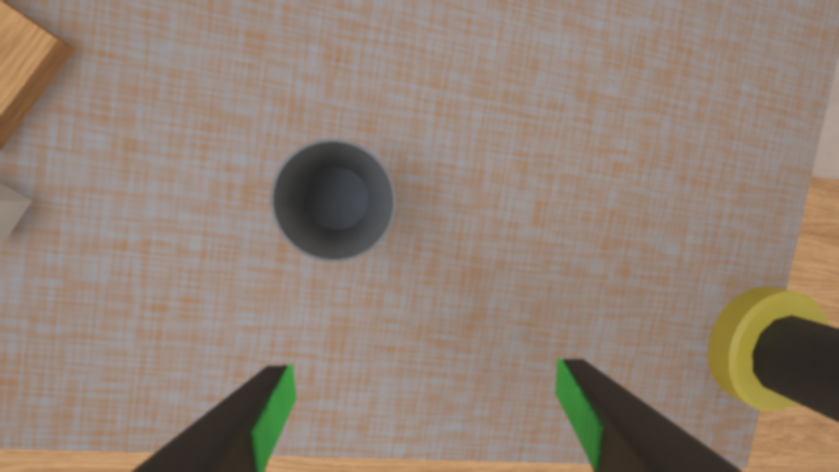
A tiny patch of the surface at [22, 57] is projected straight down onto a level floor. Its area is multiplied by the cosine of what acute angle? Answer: 0°.
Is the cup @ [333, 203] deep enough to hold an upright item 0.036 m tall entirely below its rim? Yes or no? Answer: Yes.
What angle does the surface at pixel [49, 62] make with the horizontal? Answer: 89°.
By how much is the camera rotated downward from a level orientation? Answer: 78°.
